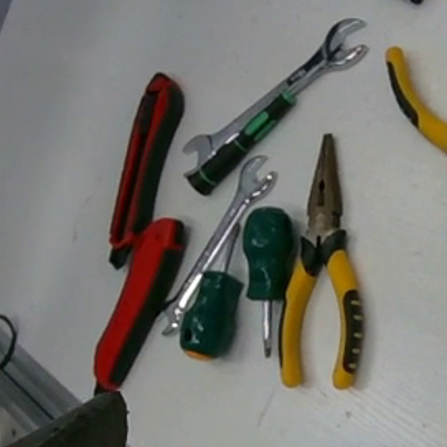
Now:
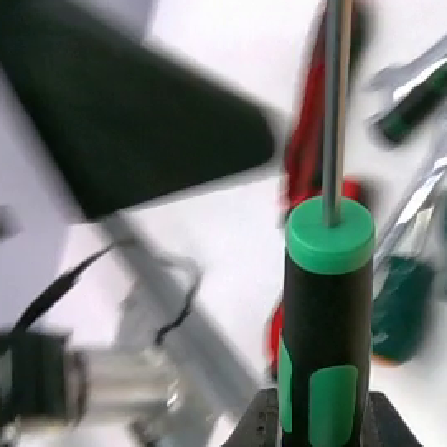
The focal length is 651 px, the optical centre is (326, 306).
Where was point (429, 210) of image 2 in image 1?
[232, 239]
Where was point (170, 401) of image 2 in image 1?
out of view
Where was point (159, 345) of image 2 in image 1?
out of view
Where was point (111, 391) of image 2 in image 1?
out of view
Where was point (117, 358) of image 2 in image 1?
out of view
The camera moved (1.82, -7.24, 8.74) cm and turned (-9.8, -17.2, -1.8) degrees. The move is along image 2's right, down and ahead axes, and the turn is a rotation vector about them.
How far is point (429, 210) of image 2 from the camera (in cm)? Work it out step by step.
Same point in image 1: (232, 239)
Lens distortion: small
Without the rotation = (232, 239) rotated by (9.8, 17.2, 1.8) degrees = (434, 122)
Disparity in y = 122 − 210 = -88 px
Pixels from centre = 122 − 306 = -184 px
Depth = (focal length × move down − pixels from centre × move ahead) / disparity = (651 × (-7.24) − (-184) × 8.74) / (-88) = (-4713.24 − (-1608.16)) / (-88) = -3105.08 / (-88) = 35.3 cm
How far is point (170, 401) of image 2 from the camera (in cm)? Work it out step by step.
Same point in image 1: out of view, so can't triangulate
Depth by eye ≈ 55.6 cm
